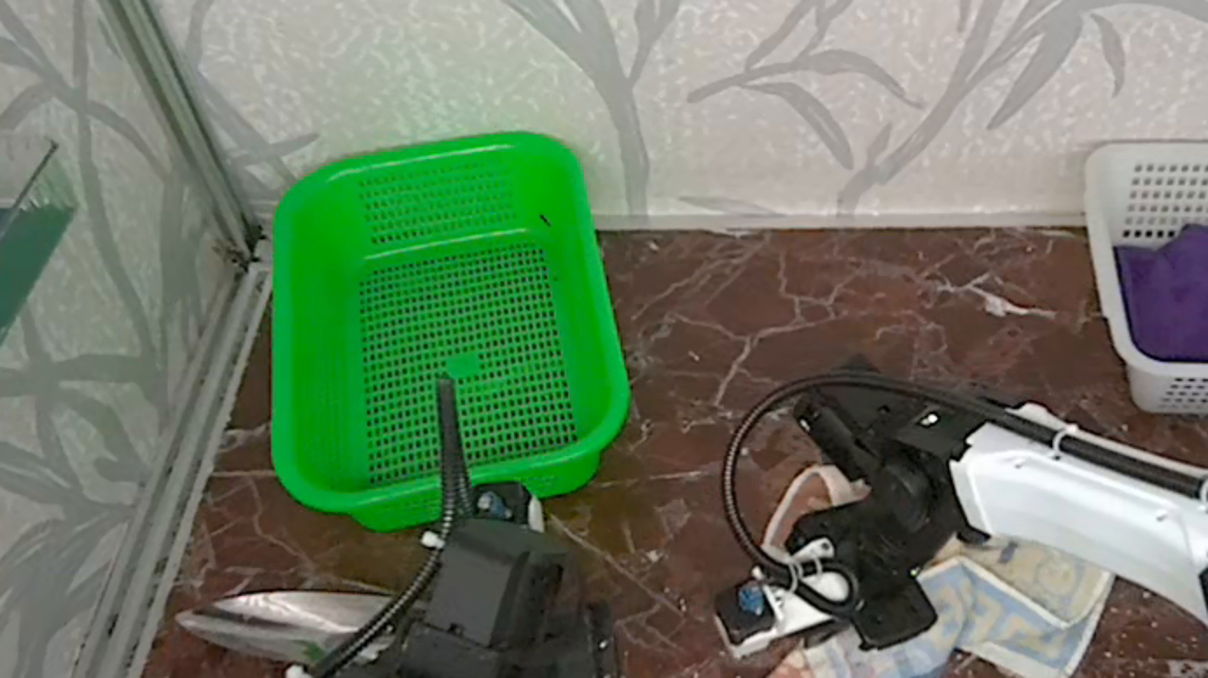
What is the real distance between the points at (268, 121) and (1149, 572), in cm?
91.7
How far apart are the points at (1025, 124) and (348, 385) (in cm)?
65.5
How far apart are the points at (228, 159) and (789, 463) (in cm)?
60.5
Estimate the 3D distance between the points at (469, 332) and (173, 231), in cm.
30.1
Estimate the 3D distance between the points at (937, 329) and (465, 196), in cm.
45.9
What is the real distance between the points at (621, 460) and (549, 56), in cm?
36.5
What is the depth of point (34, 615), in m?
0.963
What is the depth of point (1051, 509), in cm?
66.4
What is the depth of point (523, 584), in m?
0.676
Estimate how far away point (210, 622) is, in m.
0.971
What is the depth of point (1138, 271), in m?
1.142
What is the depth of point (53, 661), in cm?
98.3
